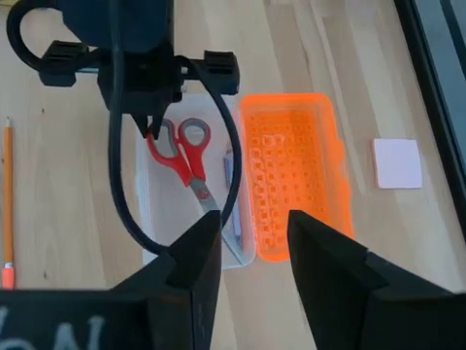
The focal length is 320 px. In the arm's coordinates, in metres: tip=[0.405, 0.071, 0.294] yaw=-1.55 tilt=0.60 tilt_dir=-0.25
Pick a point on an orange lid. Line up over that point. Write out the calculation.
Orange lid: at (296, 179)
Where the gripper would land: (184, 241)
Offset right in the picture ≈ 0.155 m
Offset up in the picture ≈ 0.085 m
Picture right, in the arm's axes = (cos(yaw), sin(yaw)) = (cos(-1.55), sin(-1.55)) = (0.021, -1.000)
Picture up, in the arm's axes = (-sin(yaw), cos(yaw)) = (1.000, 0.021)
Move = offset right * picture right + offset up * picture up = 0.155 * (0.021, -1.000) + 0.085 * (1.000, 0.021) = (0.088, -0.153) m
New position = tip + move = (0.405, 0.071) + (0.088, -0.153) = (0.493, -0.082) m
Distance to move = sqrt(0.088^2 + (-0.153)^2) = 0.177 m
Lined up already (within 0.02 m)? 0.177 >= 0.02, so no
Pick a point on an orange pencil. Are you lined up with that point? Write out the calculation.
Orange pencil: at (8, 140)
Where the gripper would land: (184, 241)
Offset right in the picture ≈ -0.216 m
Offset up in the picture ≈ 0.118 m
Picture right, in the arm's axes = (cos(yaw), sin(yaw)) = (cos(-1.55), sin(-1.55)) = (0.021, -1.000)
Picture up, in the arm's axes = (-sin(yaw), cos(yaw)) = (1.000, 0.021)
Move = offset right * picture right + offset up * picture up = -0.216 * (0.021, -1.000) + 0.118 * (1.000, 0.021) = (0.113, 0.218) m
New position = tip + move = (0.405, 0.071) + (0.113, 0.218) = (0.518, 0.289) m
Distance to move = sqrt(0.113^2 + 0.218^2) = 0.246 m
Lined up (within 0.02 m)? 0.246 >= 0.02, so no
